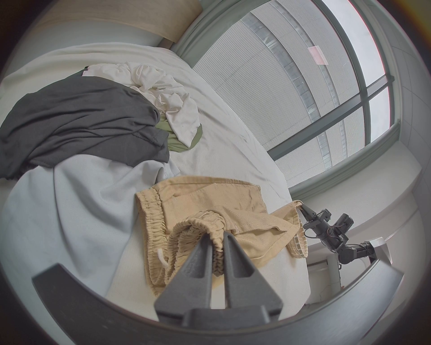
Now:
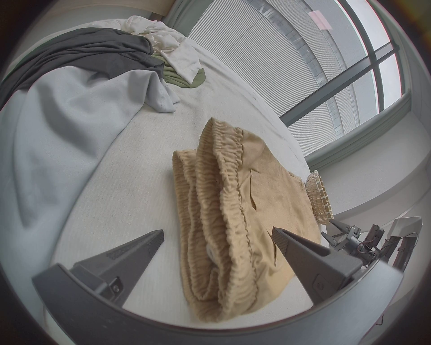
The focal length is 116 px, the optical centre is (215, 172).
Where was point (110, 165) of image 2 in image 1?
[137, 236]
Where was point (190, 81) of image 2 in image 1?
[189, 145]
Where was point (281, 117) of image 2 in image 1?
[272, 150]
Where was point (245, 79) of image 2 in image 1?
[240, 114]
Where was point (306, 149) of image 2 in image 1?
[292, 180]
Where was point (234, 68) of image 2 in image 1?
[231, 104]
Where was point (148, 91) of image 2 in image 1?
[157, 176]
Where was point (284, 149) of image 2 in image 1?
[266, 192]
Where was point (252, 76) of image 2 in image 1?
[247, 113]
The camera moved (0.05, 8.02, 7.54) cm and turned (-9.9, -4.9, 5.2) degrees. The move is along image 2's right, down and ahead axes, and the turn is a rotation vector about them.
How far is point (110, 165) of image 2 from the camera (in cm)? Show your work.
Match in image 1: (137, 236)
Lens distortion: too large to triangulate
Depth by eye ≈ 7.9 cm
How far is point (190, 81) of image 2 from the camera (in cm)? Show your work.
Match in image 1: (189, 145)
Lens distortion: too large to triangulate
Depth by eye ≈ 20.5 cm
